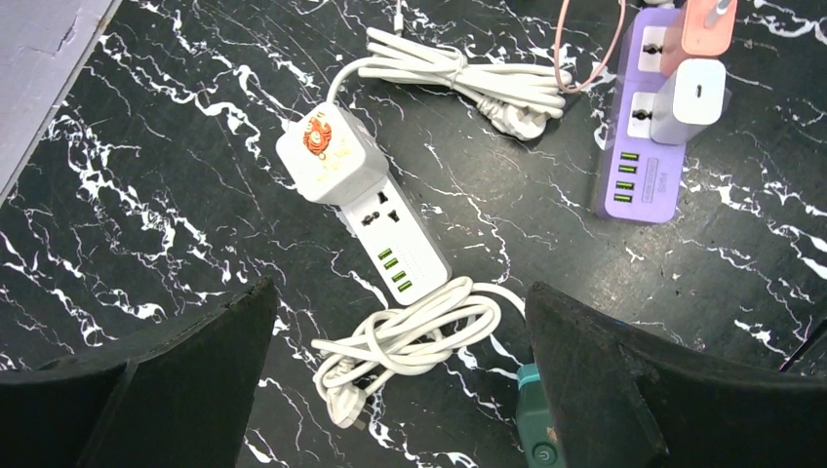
If the gripper needs to reach the purple power strip at pixel (639, 185), does it go right or left from the camera's viewpoint?
right
If the items were listed from top to bottom as they appear in the image, would the purple power strip at pixel (639, 185) come after the white adapter at pixel (688, 107)?
yes
From the wrist camera's view, if the gripper slides right, is it moving toward or away from the white adapter at pixel (688, 107)?
toward
To get the purple power strip at pixel (639, 185) out of the picture by the longest sideways route, do I slide it left or right?
left
